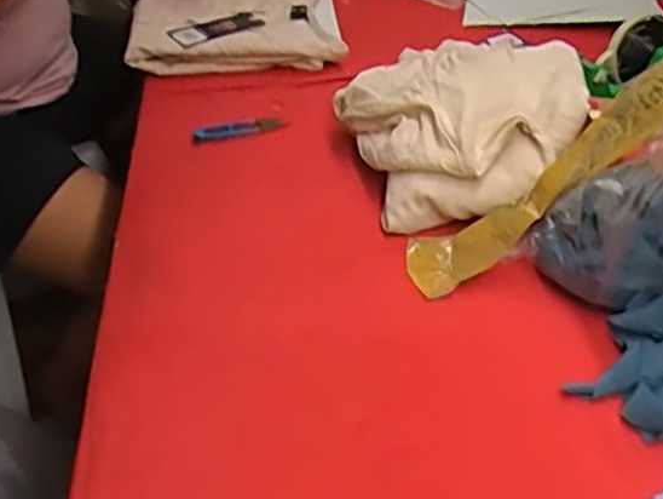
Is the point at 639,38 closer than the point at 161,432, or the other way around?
the point at 161,432

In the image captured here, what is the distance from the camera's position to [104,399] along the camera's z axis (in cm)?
51.4

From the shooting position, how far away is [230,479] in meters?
0.509

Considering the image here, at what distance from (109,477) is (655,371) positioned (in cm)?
38.2

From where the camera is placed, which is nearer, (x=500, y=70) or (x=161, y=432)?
(x=161, y=432)

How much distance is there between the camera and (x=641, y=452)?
1.632 ft

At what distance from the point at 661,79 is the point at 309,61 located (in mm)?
466

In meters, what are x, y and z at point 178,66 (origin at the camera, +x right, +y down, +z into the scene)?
(-0.185, -0.222, 0.888)

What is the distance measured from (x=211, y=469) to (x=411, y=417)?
0.145 metres

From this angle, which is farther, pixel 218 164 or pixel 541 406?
pixel 218 164

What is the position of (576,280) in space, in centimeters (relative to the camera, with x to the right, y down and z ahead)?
(19.1, 2.4, 57.8)

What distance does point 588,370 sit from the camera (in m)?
0.546

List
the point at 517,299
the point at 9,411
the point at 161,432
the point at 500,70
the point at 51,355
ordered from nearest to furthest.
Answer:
the point at 161,432, the point at 517,299, the point at 500,70, the point at 9,411, the point at 51,355

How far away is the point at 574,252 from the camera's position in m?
0.581

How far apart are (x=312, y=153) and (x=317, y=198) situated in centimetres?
8.2

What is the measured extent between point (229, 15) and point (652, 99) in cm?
59.3

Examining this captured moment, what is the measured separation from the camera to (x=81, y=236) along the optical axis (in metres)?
0.958

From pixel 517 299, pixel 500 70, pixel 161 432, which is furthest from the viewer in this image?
pixel 500 70

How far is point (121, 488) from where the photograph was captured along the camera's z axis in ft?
1.602

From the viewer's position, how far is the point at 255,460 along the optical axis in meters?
0.515

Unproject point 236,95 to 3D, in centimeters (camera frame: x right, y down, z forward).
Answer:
(-11.0, -17.9, 85.3)

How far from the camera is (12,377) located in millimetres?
1077

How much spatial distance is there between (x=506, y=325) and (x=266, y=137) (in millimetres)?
350
